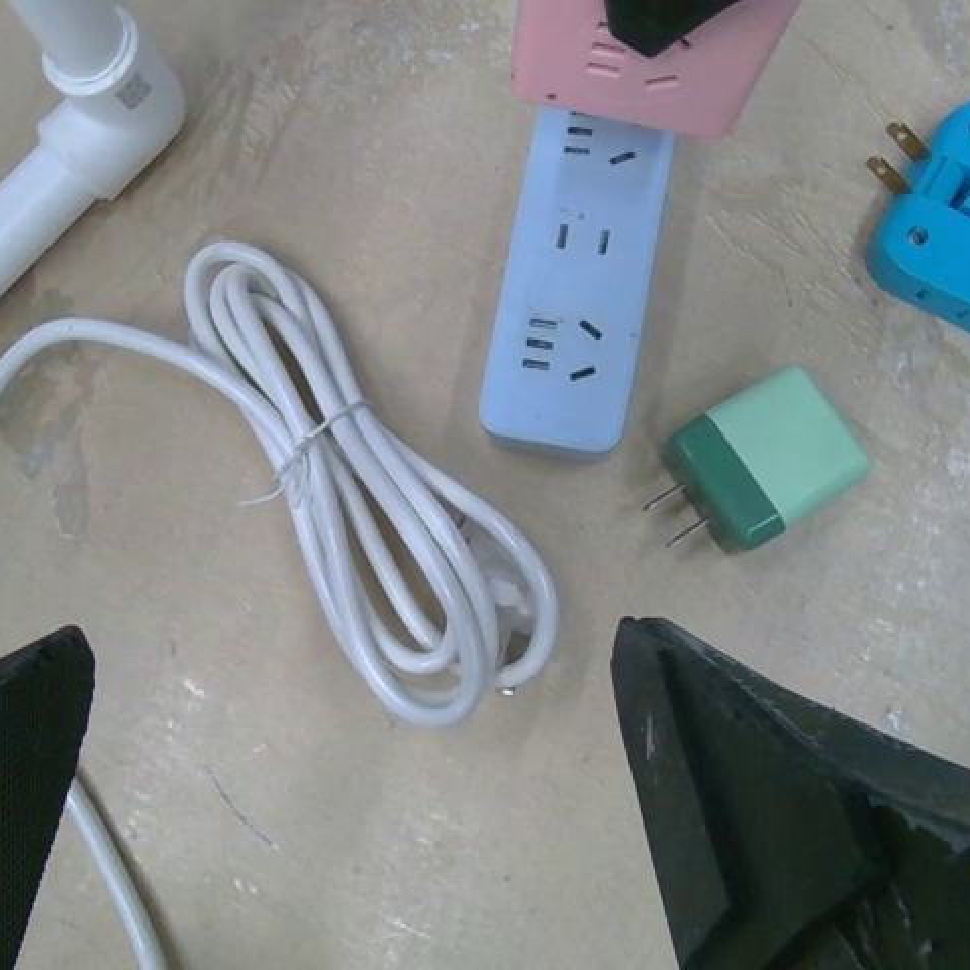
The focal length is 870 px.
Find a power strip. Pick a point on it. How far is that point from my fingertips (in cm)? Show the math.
Where the fingertips would meet: pixel (364, 635), depth ≈ 14.8 cm
Power strip: pixel (591, 203), depth ≈ 26.7 cm
Forward = object depth − fingertip depth = 26.7 − 14.8 = 11.9 cm
Right of the fingertips ≈ 6.3 cm
Down from the fingertips ≈ -11.3 cm
Straight-line distance = √(forward² + right² + down²) = √(11.9² + 6.3² + (-11.3)²) = 17.6 cm
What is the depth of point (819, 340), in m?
0.279
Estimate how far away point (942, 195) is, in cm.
26.6
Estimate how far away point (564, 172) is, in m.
0.270
